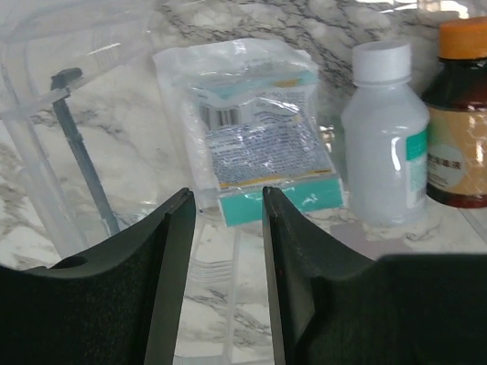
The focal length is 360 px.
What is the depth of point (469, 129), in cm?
18.0
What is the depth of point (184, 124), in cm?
22.3
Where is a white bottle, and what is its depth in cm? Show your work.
Location: (386, 141)
Edges: (385, 41), (385, 226)
Apparent span = 226 - 41 = 185 px
Actual span ≈ 10.2 cm
Distance from the camera = focal length * actual span / apparent span = 360 * 10.2 / 185 = 19.8 cm
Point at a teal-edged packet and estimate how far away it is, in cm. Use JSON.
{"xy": [255, 132], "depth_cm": 20.2}
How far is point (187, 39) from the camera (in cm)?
21.3
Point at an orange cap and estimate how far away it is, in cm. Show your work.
Location: (471, 37)
Edges: (472, 18), (472, 58)
Apparent span = 58 - 18 = 40 px
Actual span ≈ 2.0 cm
Distance from the camera = focal length * actual span / apparent span = 360 * 2.0 / 40 = 18.0 cm
